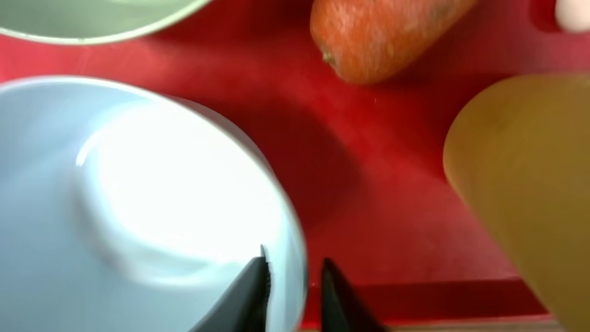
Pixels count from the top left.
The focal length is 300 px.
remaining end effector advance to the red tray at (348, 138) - 5.1 cm
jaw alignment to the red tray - Right by 2.4 cm and up by 2.6 cm
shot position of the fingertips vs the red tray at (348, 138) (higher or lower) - Lower
